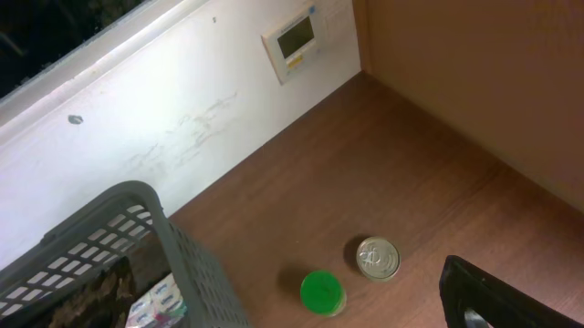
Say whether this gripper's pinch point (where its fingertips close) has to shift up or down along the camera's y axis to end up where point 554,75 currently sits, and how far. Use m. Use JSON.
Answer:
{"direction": "up", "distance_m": 0.156}

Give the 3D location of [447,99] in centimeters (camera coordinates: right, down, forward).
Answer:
(32.5, -13.0, 60.4)

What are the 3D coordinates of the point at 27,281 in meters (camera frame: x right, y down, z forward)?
(-0.397, 0.180, 0.446)

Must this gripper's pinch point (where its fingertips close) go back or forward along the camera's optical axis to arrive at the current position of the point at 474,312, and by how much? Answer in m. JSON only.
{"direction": "back", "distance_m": 0.018}

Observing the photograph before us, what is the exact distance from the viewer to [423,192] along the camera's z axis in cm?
59.1

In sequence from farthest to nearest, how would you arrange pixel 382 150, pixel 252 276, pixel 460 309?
pixel 382 150
pixel 252 276
pixel 460 309

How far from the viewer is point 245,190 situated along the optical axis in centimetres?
70.9

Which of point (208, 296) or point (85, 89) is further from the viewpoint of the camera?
point (85, 89)

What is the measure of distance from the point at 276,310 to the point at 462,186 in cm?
43.0

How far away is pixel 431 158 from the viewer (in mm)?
622

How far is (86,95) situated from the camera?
1.488 ft

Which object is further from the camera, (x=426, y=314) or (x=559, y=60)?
(x=426, y=314)

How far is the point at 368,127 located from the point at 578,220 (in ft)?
1.340

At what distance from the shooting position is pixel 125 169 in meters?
0.575

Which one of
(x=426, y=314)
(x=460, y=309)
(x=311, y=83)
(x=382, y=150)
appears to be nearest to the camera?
(x=460, y=309)

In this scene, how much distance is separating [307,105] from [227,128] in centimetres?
22.6

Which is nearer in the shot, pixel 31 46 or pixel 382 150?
pixel 382 150

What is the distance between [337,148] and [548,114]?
381mm

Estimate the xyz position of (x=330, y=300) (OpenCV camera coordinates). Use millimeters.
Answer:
(65, 217, 465)

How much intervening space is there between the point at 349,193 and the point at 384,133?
0.555ft

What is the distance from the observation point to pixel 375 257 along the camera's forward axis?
526 millimetres

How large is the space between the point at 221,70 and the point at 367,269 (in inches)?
17.72

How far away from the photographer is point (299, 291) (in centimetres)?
56.2

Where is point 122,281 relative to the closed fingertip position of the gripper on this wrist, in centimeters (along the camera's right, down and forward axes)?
(-4.6, -0.2, -1.4)

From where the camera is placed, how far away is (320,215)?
62.7 cm

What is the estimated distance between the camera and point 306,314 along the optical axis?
0.538 m

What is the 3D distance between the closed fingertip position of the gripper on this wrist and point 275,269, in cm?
53.3
